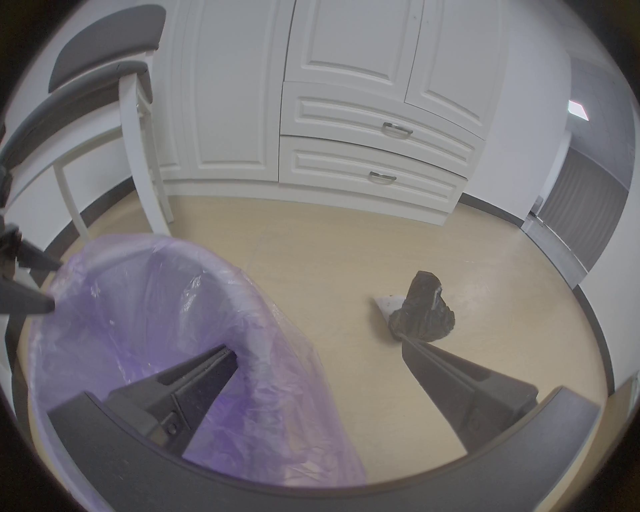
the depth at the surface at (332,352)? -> 29.6 cm.
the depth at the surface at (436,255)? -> 56.7 cm.
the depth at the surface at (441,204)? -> 66.7 cm.
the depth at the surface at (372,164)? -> 58.2 cm.
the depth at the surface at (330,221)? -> 63.5 cm.
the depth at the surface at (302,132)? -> 51.3 cm.
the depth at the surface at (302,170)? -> 61.4 cm.
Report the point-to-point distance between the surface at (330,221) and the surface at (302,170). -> 22.1 cm.
